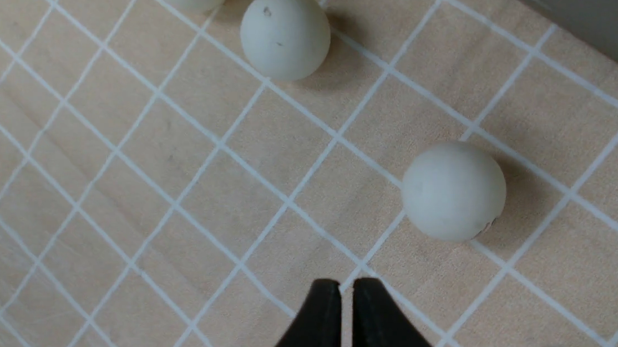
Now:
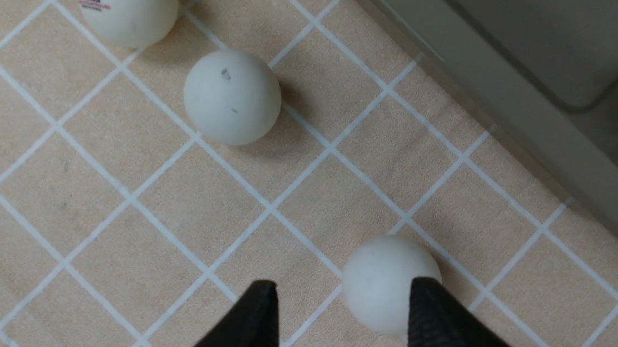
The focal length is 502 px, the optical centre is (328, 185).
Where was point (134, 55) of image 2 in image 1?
[209, 19]
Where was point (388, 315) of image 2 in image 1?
[442, 216]
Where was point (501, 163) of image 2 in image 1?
[579, 51]
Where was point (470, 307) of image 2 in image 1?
[554, 211]
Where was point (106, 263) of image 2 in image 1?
[206, 201]
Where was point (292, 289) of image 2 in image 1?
[364, 209]
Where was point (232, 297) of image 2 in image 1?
[310, 223]
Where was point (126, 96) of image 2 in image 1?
[207, 56]
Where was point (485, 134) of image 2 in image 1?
[553, 22]
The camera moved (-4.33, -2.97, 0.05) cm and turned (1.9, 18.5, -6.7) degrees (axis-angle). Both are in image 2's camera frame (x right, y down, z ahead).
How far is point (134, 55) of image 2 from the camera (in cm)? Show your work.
Same point in image 1: (209, 19)
Lens distortion: small
Without the rotation = (209, 19) rotated by (-1.9, -18.5, 6.7) degrees = (43, -8)
Disparity in x = 43 - 134 = -91 px
Pixels from centre = 43 - 328 = -285 px
Depth = (focal length × move right - pixels from centre × move ahead) / disparity = (502 × (-4.33) - (-285) × 0.05) / (-91) = (-2173.66 - (-14.25)) / (-91) = -2159.41 / (-91) = 23.7 cm
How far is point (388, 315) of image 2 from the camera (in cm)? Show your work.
Same point in image 1: (442, 216)
Lens distortion: small
Without the rotation = (442, 216) rotated by (-1.9, -18.5, 6.7) degrees = (273, 236)
Disparity in x = 273 - 388 = -115 px
Pixels from centre = 273 - 328 = -55 px
Depth = (focal length × move right - pixels from centre × move ahead) / disparity = (502 × (-4.33) - (-55) × 0.05) / (-115) = (-2173.66 - (-2.75)) / (-115) = -2170.91 / (-115) = 18.9 cm
